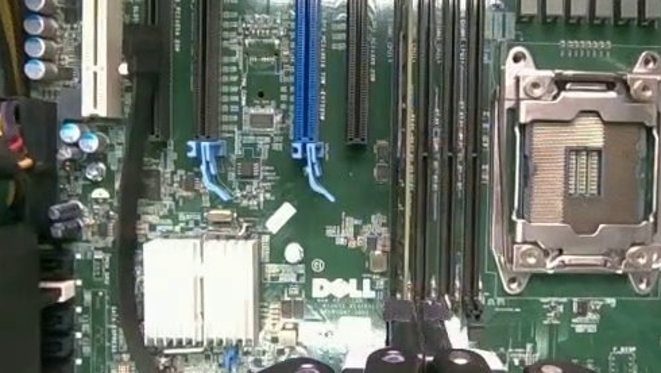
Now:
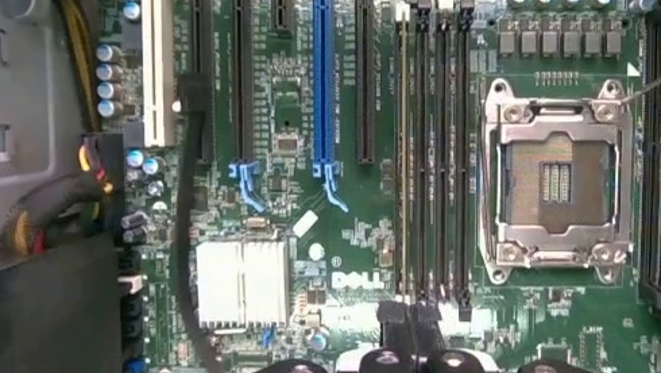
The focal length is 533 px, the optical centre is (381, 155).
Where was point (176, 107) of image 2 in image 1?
[122, 69]
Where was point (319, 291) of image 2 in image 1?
[295, 301]
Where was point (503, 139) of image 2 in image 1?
[523, 119]
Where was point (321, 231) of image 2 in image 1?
[300, 228]
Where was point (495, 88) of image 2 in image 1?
[513, 58]
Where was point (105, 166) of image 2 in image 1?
[26, 137]
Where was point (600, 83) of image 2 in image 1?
[636, 55]
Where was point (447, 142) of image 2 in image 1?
[455, 121]
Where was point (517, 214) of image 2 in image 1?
[538, 209]
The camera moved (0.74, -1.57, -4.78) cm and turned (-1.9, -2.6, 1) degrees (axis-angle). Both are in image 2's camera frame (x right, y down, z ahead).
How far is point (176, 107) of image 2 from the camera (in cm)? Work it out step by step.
In image 1: (122, 69)
Lens distortion: small
With the camera's turn undone = (122, 69) rotated by (1.9, 2.6, -1) degrees = (148, 57)
Disparity in y = 57 - 107 = -50 px
Pixels from centre = 57 - 155 = -98 px
Depth = (focal length * move down - pixels from centre * move ahead) / disparity = (533 * (-1.57) - (-98) * (-4.78)) / (-50) = (-836.81 - 468.44) / (-50) = -1305.25 / (-50) = 26.1 cm
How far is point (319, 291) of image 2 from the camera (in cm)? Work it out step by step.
In image 1: (295, 301)
Lens distortion: small
With the camera's turn undone = (295, 301) rotated by (1.9, 2.6, -1) degrees = (323, 283)
Disparity in y = 283 - 291 = -8 px, too small to triangulate
Depth ≈ 27.4 cm
